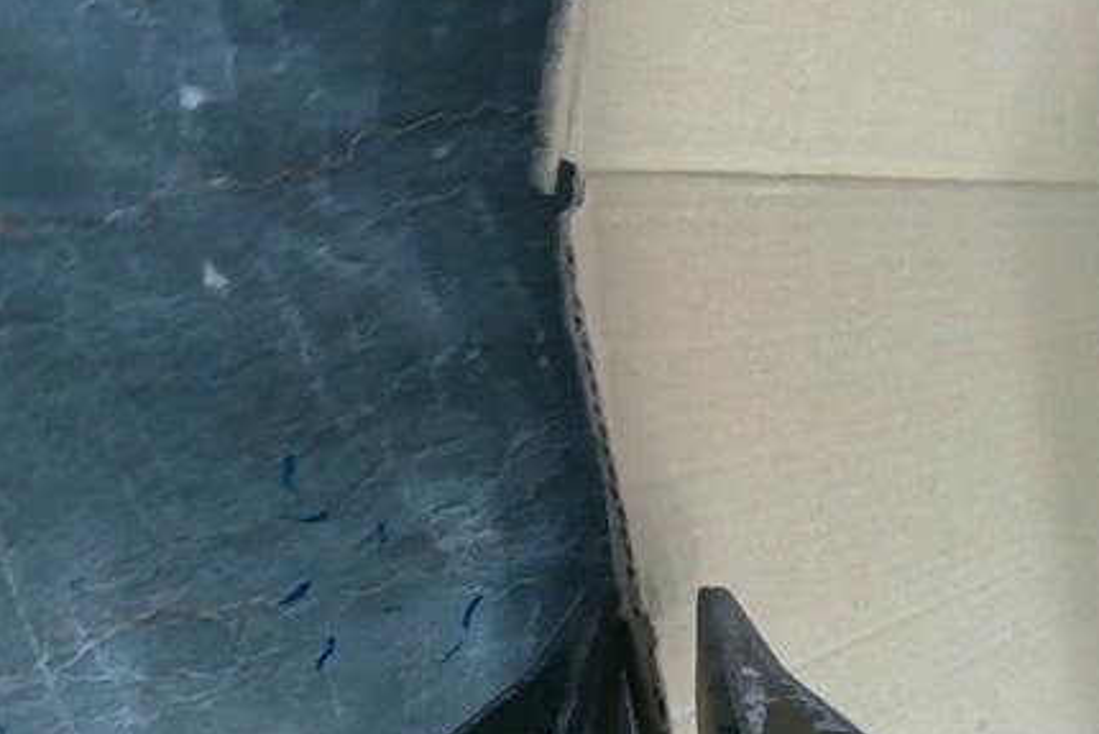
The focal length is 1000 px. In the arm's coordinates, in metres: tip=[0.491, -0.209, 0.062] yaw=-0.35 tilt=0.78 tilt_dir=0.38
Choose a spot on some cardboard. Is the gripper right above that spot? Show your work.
Cardboard: at (916, 134)
Spot straight below the gripper: (499, 506)
Offset right in the picture ≈ 0.088 m
Offset up in the picture ≈ 0.061 m
Picture right, in the arm's axes = (cos(yaw), sin(yaw)) = (cos(-0.35), sin(-0.35)) = (0.939, -0.343)
Picture up, in the arm's axes = (-sin(yaw), cos(yaw)) = (0.343, 0.939)
Move = offset right * picture right + offset up * picture up = 0.088 * (0.939, -0.343) + 0.061 * (0.343, 0.939) = (0.104, 0.027) m
Goal = tip + move = (0.491, -0.209) + (0.104, 0.027) = (0.595, -0.182) m
Length of the move = sqrt(0.104^2 + 0.027^2) = 0.107 m
Lined up (within 0.02 m)? 0.107 >= 0.02, so no
